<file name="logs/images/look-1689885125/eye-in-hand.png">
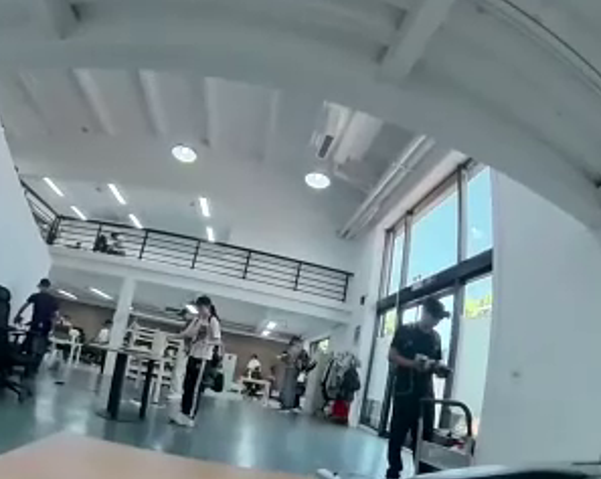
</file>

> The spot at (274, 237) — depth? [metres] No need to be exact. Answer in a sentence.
I'd estimate 6.9 metres.
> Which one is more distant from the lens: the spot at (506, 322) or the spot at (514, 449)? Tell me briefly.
Probably the spot at (506, 322).
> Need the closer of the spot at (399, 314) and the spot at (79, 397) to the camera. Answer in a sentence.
The spot at (79, 397) sits closer.
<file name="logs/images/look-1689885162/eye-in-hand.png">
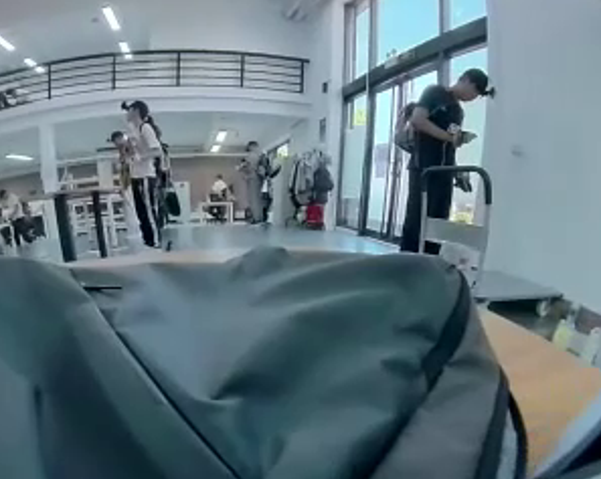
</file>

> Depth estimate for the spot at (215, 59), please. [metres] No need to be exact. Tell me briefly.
5.7 metres or so.
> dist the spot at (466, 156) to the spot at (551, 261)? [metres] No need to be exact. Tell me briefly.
Around 1.6 metres.
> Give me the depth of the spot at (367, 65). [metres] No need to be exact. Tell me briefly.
About 5.1 metres.
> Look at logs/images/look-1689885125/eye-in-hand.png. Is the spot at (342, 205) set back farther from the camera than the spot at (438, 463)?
Yes.
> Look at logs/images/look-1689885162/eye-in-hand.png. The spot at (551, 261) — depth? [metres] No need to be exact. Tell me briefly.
Somewhere near 2.1 metres.
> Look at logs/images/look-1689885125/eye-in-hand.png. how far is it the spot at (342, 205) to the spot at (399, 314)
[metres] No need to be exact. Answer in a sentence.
It's about 2.9 metres.
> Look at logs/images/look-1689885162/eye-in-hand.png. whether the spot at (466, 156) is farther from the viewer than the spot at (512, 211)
Yes.
